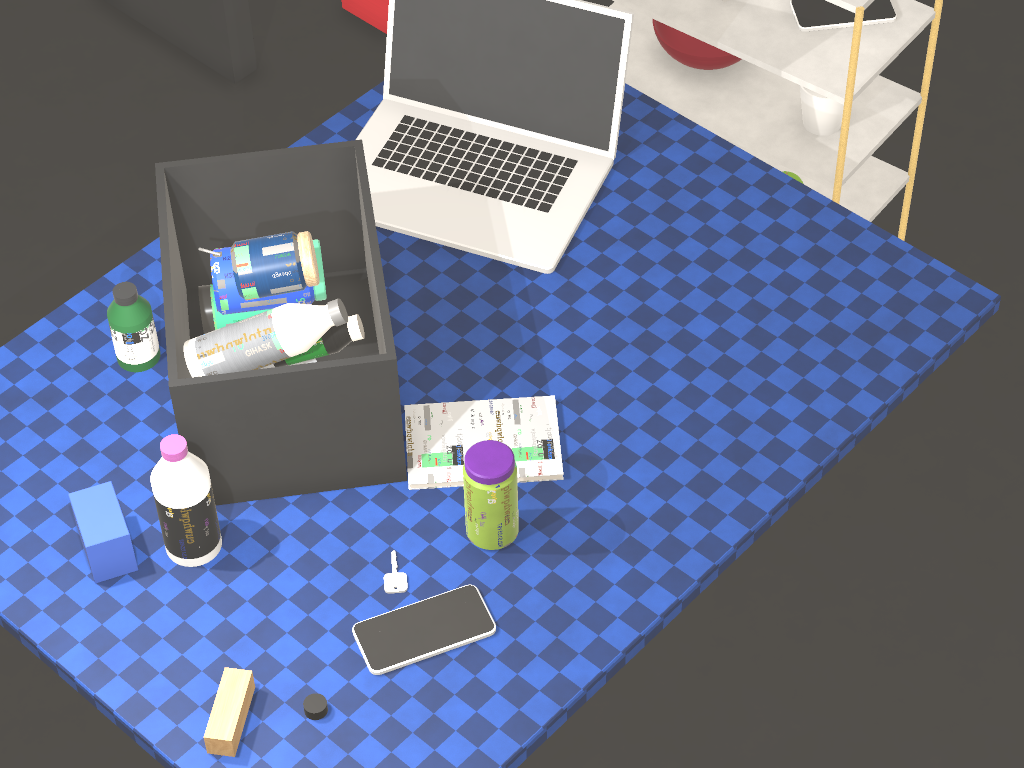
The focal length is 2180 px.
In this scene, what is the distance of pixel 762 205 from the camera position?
9.743 ft

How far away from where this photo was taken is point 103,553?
2529 millimetres

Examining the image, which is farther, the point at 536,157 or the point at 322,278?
the point at 536,157

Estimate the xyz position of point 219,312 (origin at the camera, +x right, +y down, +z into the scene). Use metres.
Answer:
(-0.372, -0.091, 2.778)

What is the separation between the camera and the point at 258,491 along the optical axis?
263.0 centimetres

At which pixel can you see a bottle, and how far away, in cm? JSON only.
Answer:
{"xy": [185, 504], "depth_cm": 249.1}

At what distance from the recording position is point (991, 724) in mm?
3246

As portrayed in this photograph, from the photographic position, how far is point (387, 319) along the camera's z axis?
253.6 centimetres

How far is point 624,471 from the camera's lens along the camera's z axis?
8.732 feet

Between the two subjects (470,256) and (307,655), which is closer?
(307,655)

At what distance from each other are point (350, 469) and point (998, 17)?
223.8cm

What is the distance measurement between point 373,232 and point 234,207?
0.800ft

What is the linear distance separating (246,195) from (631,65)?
0.920 m

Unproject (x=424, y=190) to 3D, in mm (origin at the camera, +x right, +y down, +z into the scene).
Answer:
(-120, -265, 2984)

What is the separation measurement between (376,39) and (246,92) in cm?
29.1

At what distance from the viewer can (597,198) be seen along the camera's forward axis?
298.5 centimetres

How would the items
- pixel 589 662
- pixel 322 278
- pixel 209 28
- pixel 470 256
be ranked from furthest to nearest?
pixel 209 28 → pixel 470 256 → pixel 322 278 → pixel 589 662

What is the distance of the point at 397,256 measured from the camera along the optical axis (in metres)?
2.917

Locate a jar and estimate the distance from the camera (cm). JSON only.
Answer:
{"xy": [274, 265], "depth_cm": 263.2}
